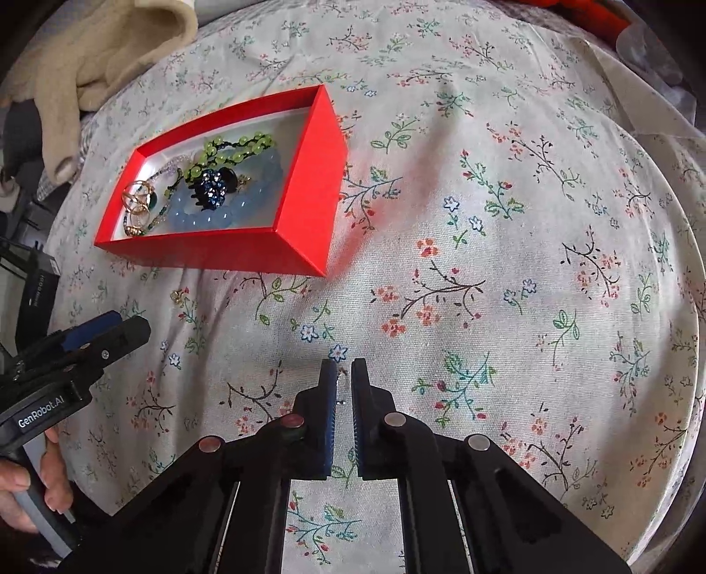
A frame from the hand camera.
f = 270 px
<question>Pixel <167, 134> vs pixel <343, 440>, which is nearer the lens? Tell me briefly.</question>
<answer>Pixel <343, 440>, it seems.</answer>
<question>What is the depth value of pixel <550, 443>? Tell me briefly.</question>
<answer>102 mm or so.</answer>
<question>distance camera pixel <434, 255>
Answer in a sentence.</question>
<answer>I'd estimate 138 mm.</answer>
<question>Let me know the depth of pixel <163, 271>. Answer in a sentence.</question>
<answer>That's 185 mm.</answer>
